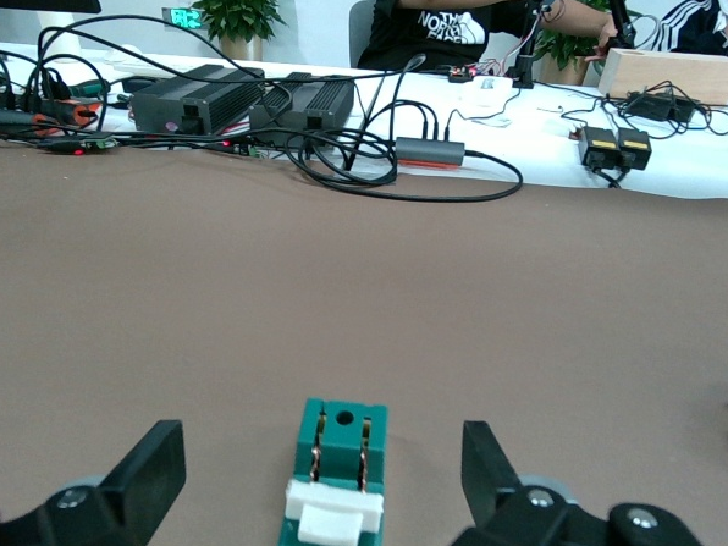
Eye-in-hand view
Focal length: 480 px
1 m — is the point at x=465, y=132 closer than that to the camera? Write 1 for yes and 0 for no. 1
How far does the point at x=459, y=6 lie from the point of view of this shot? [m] 1.406 m
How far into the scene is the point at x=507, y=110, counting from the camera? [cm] 92.7 cm
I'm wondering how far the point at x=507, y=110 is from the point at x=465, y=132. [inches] 7.3 in
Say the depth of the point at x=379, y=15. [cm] 154.4 cm
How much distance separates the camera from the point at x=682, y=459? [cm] 27.1 cm
